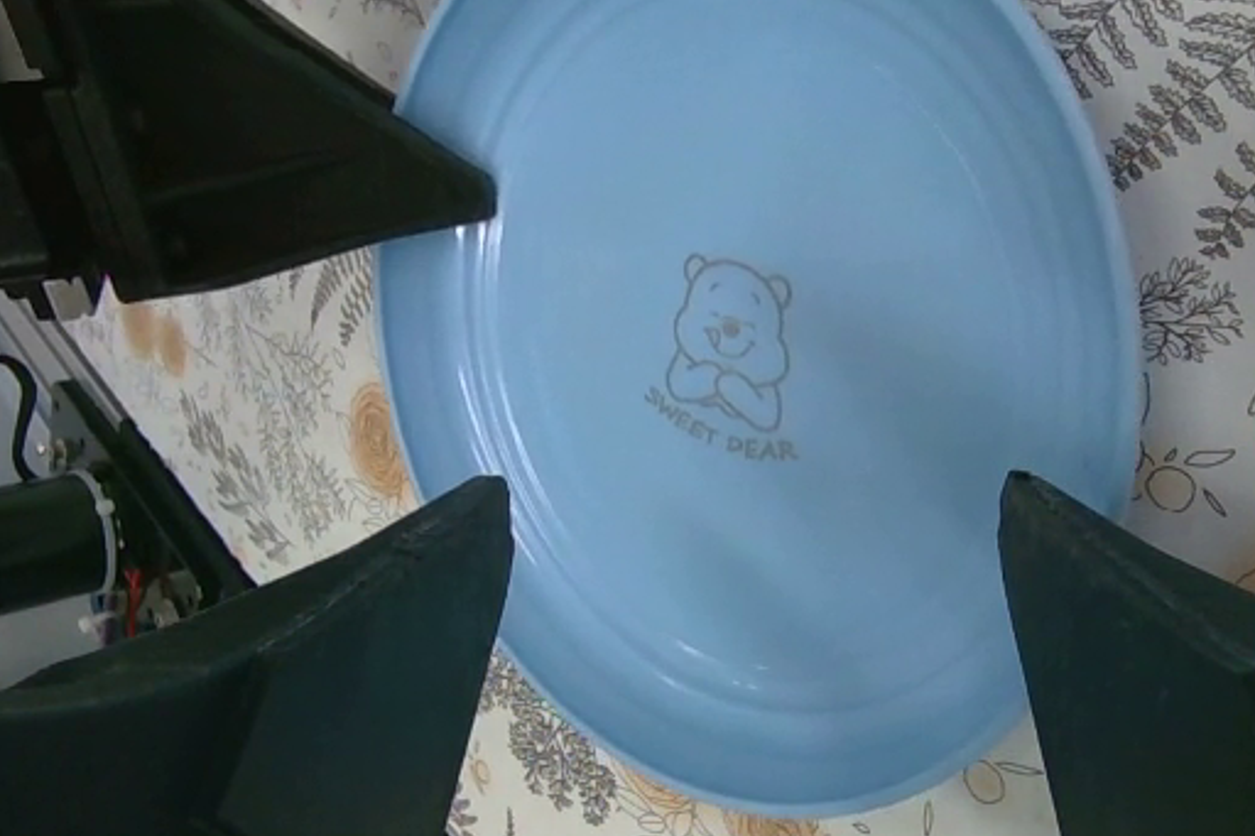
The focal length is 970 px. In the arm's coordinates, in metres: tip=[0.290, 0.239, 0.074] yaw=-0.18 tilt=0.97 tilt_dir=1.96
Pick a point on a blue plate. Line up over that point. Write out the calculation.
Blue plate: at (797, 283)
Spot straight below the gripper: (924, 449)
Offset right in the picture ~ -0.029 m
Offset up in the picture ~ 0.032 m
Picture right, in the arm's axes = (cos(yaw), sin(yaw)) = (cos(-0.18), sin(-0.18)) = (0.984, -0.179)
Picture up, in the arm's axes = (-sin(yaw), cos(yaw)) = (0.179, 0.984)
Move = offset right * picture right + offset up * picture up = -0.029 * (0.984, -0.179) + 0.032 * (0.179, 0.984) = (-0.023, 0.037) m
New position = tip + move = (0.290, 0.239) + (-0.023, 0.037) = (0.267, 0.276) m
Distance to move = sqrt((-0.023)**2 + 0.037**2) = 0.044 m
Already lined up (within 0.02 m)? 0.044 >= 0.02, so no
